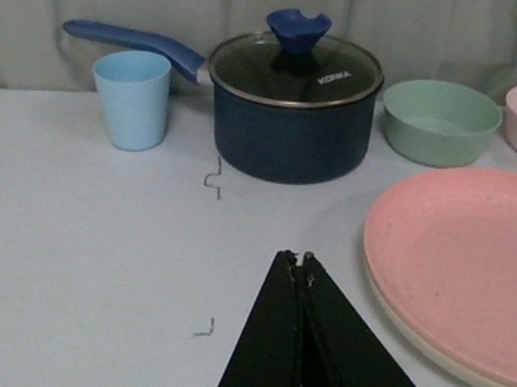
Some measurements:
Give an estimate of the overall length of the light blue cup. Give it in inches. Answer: 4.2 inches
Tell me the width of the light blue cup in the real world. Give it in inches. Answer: 2.6 inches
